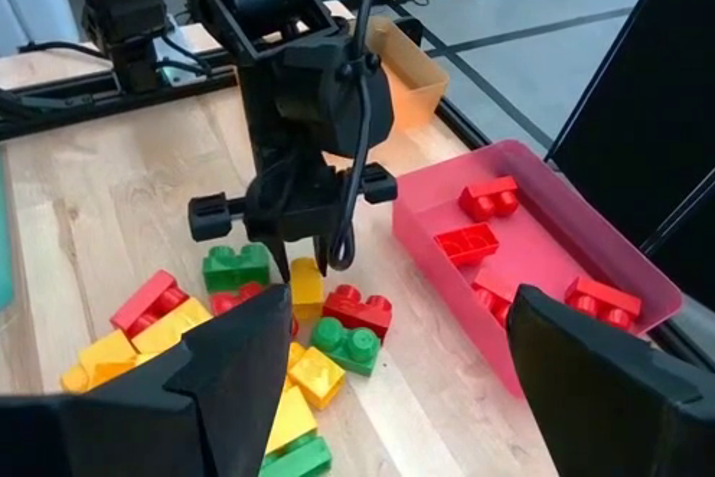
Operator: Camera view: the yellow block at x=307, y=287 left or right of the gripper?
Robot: left
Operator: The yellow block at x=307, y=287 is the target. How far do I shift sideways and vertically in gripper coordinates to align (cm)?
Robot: left 6.0 centimeters, then down 15.8 centimeters
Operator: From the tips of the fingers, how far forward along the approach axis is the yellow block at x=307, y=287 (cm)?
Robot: 29.4 centimeters
